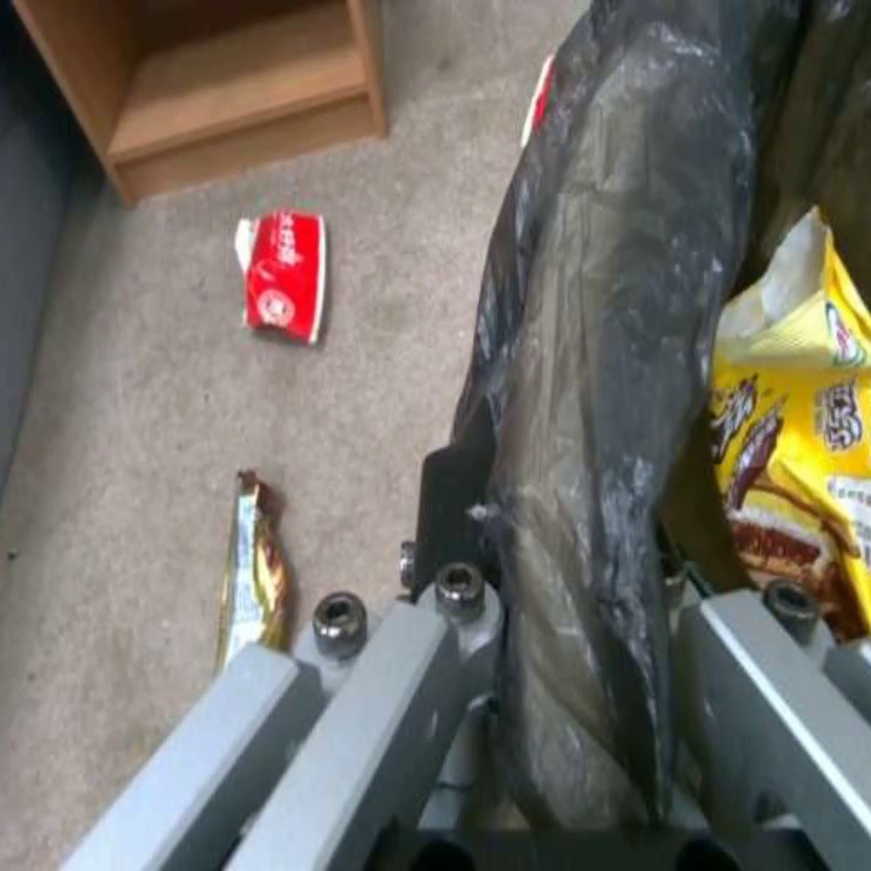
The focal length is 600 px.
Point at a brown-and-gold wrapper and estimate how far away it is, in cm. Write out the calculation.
Position in the image: (257, 569)
Endpoints: (229, 570), (289, 573)
Span in pixels = sqrt((289 - 229)**2 + (573 - 570)**2) = 60 px
Actual span ~ 5.7 cm
Distance from the camera = focal length * actual span / span in pixels = 600 * 5.7 / 60 = 57.0 cm
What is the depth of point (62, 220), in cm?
89.2
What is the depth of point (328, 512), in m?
0.61
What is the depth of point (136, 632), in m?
0.58
